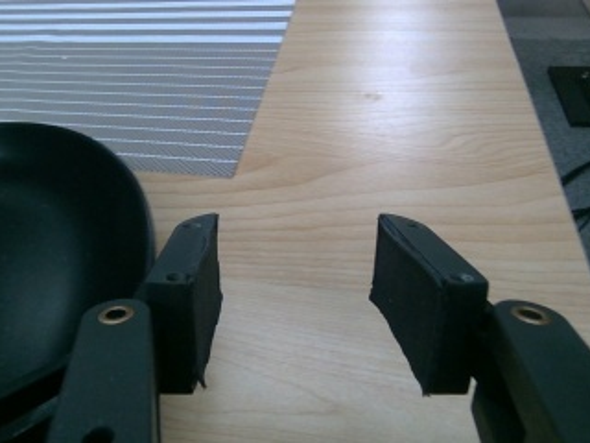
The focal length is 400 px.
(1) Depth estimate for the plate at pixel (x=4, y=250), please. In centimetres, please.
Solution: 18.3 centimetres
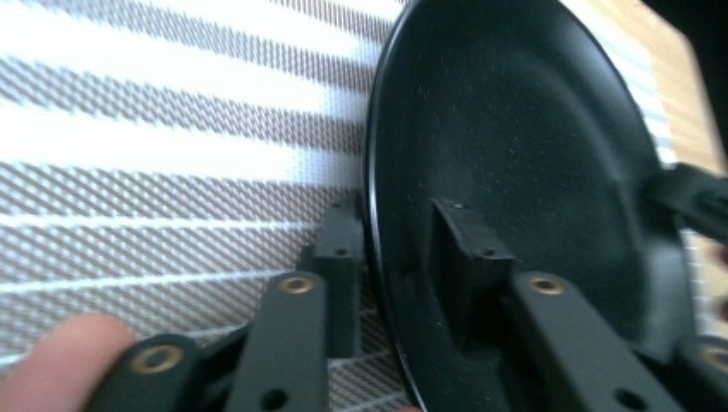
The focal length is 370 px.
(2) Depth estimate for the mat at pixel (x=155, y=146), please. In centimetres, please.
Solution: 8.9 centimetres
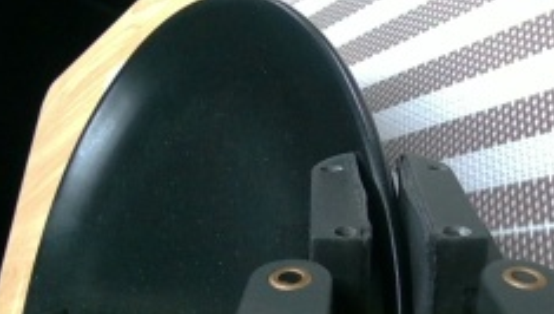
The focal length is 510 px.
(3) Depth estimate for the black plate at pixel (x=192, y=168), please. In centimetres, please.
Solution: 18.6 centimetres
